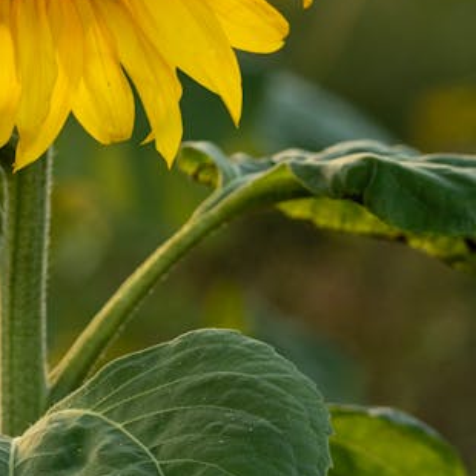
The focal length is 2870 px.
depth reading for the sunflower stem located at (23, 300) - 92.9 cm
